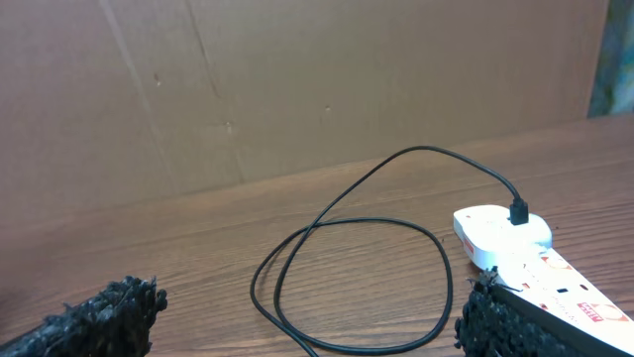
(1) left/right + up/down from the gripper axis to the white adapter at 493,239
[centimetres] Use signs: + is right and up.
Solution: [16.2, -10.1]
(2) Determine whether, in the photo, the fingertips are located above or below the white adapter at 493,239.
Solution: below
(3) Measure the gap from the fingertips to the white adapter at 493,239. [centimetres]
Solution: 25.6
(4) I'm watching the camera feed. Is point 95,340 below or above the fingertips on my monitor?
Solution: below
